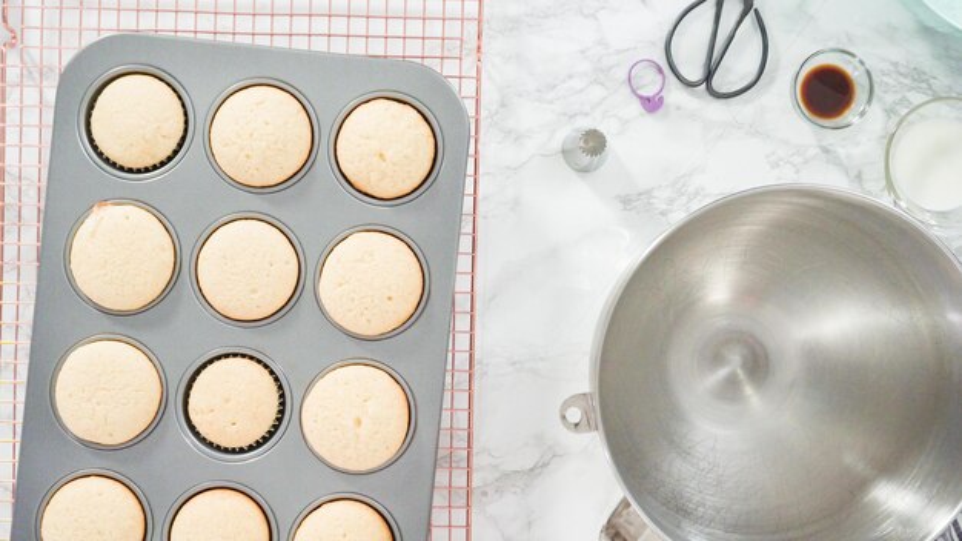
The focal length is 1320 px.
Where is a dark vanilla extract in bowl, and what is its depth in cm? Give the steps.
Location: (827, 91)
Edge pixels: (799, 96), (855, 88)
Apparent size = √((855 − 799)² + (96 − 88)²) = 57 px
Actual size ≈ 3.9 cm
Distance from the camera = focal length × actual size / apparent size = 1320 × 3.9 / 57 = 90.3 cm
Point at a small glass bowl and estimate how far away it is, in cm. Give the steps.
Location: (852, 71)
Edge pixels: (795, 77), (873, 96)
Apparent size = √((873 − 795)² + (96 − 77)²) = 80 px
Actual size ≈ 5.6 cm
Distance from the camera = focal length × actual size / apparent size = 1320 × 5.6 / 80 = 92.4 cm
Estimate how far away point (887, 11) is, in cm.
92.4
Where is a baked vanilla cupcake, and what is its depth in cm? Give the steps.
Location: (122, 257)
Edge pixels: (103, 202), (139, 309)
Apparent size = √((139 − 103)² + (309 − 202)²) = 113 px
Actual size ≈ 6.8 cm
Distance from the camera = focal length × actual size / apparent size = 1320 × 6.8 / 113 = 79.4 cm
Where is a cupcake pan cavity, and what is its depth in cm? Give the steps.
Location: (152, 361)
Edge pixels: (51, 385), (166, 395)
Apparent size = √((166 − 51)² + (395 − 385)²) = 115 px
Actual size ≈ 6.9 cm
Distance from the camera = focal length × actual size / apparent size = 1320 × 6.9 / 115 = 79.2 cm
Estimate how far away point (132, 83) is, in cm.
79.2
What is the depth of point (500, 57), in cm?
91.6
